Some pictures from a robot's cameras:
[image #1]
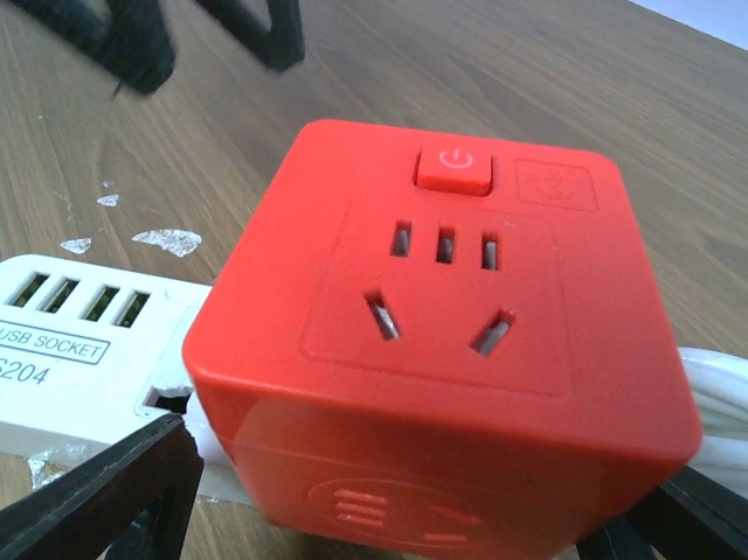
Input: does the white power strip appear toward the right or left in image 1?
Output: left
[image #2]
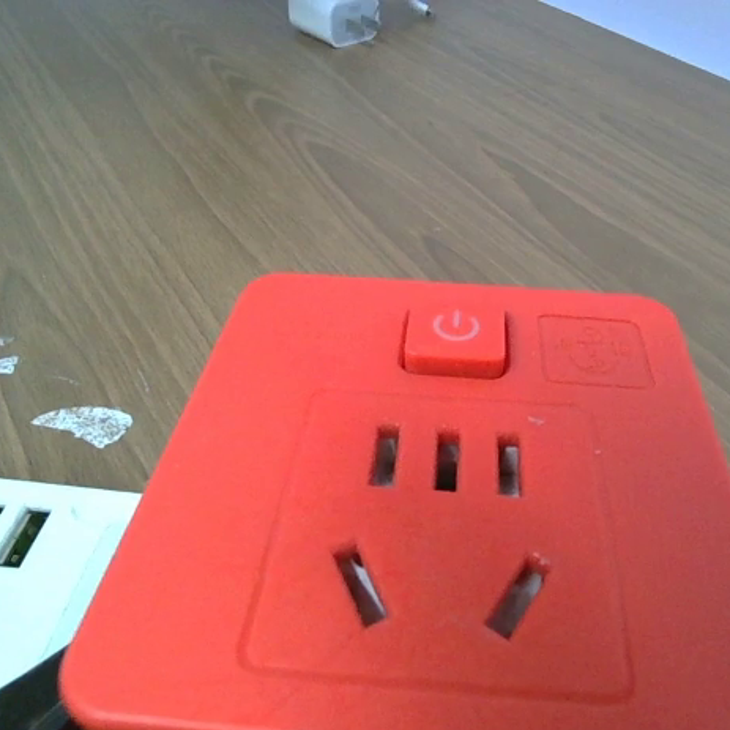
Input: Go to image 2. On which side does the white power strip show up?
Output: left
